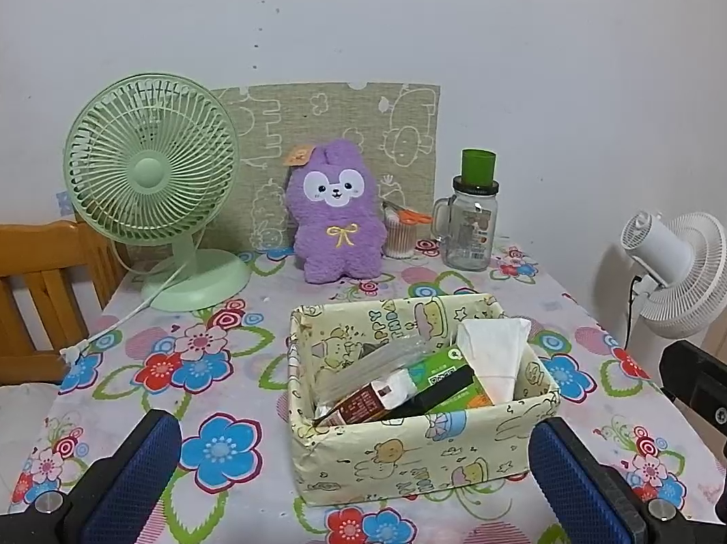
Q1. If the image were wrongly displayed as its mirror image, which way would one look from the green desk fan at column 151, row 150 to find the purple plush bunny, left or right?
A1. Left.

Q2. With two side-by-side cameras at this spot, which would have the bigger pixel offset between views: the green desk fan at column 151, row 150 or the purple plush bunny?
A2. The green desk fan.

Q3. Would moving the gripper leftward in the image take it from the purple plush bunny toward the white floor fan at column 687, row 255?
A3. No.

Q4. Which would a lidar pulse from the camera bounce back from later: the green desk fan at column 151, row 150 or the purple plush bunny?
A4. The purple plush bunny.

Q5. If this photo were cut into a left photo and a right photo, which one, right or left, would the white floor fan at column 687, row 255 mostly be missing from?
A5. Left.

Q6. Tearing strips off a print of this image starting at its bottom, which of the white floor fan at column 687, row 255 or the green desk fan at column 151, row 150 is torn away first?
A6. The white floor fan.

